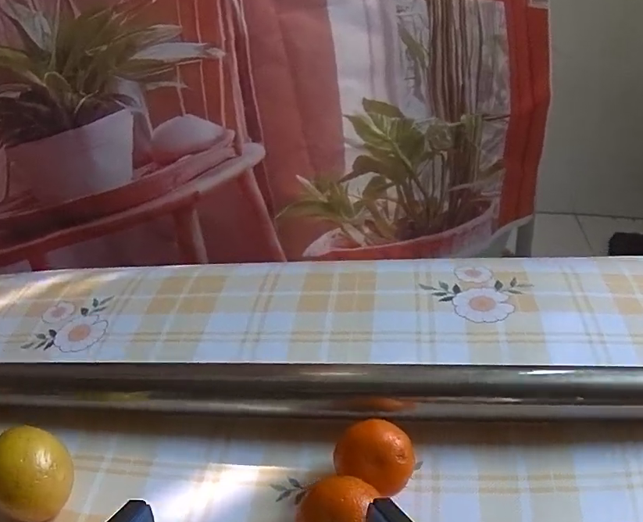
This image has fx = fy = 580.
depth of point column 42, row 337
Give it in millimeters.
The camera is 379mm from point column 42, row 337.
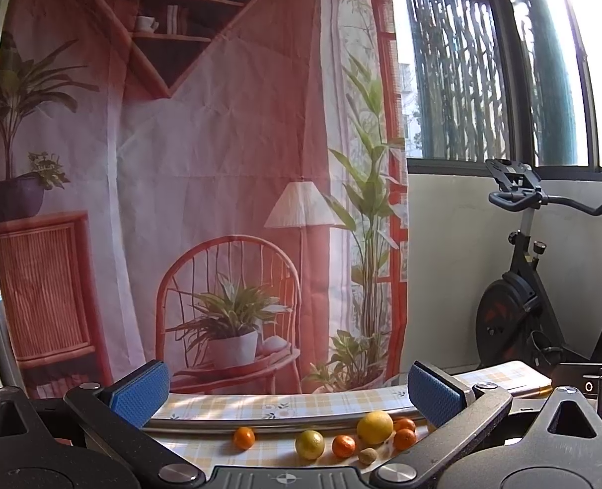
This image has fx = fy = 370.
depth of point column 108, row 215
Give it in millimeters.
The camera is 698mm from point column 108, row 215.
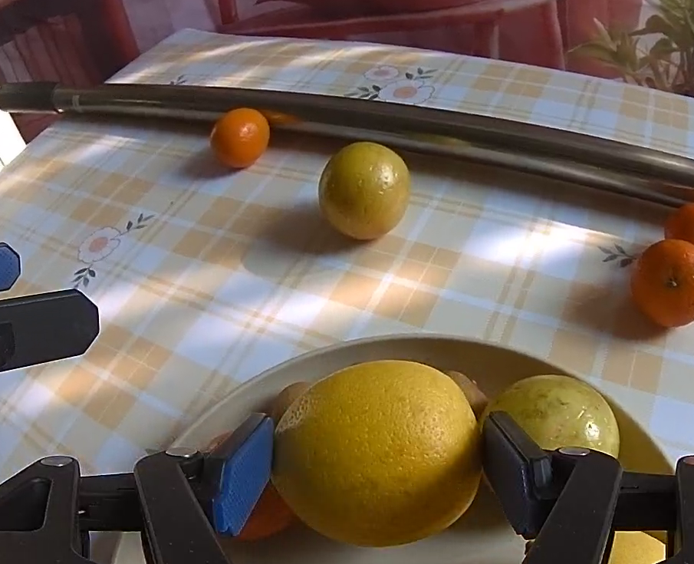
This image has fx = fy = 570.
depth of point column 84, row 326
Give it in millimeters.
The camera is 151mm from point column 84, row 326.
